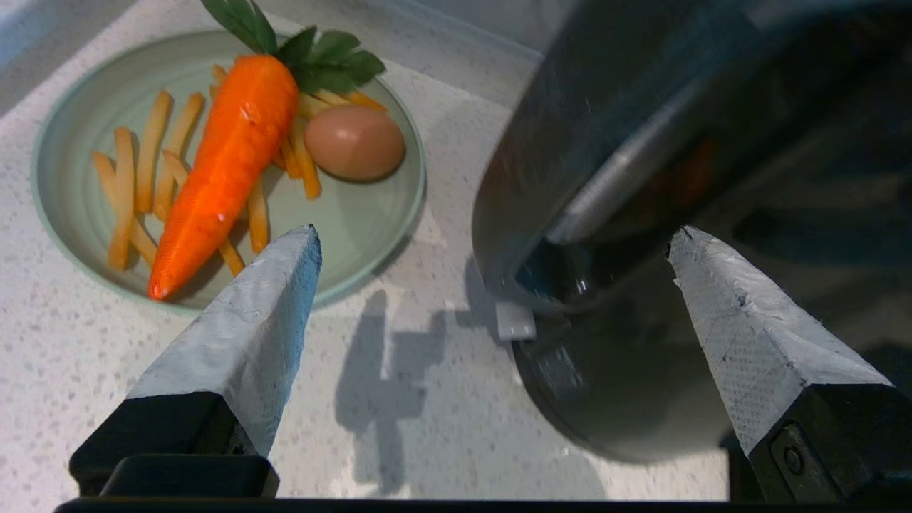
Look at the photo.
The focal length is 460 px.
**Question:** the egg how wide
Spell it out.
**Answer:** Two inches.

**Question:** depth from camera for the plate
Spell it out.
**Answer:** Nine inches.

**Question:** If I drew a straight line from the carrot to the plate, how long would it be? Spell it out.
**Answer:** Three inches.

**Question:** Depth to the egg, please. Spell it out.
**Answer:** Eleven inches.

